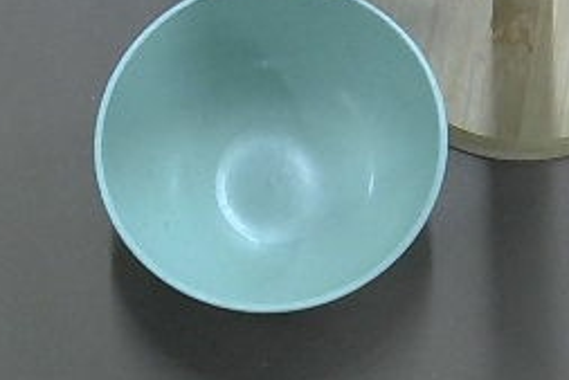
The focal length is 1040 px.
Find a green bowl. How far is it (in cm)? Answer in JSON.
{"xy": [268, 120], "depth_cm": 44.5}
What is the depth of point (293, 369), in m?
0.437
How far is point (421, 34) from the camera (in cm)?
45.1
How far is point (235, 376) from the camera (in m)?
0.438
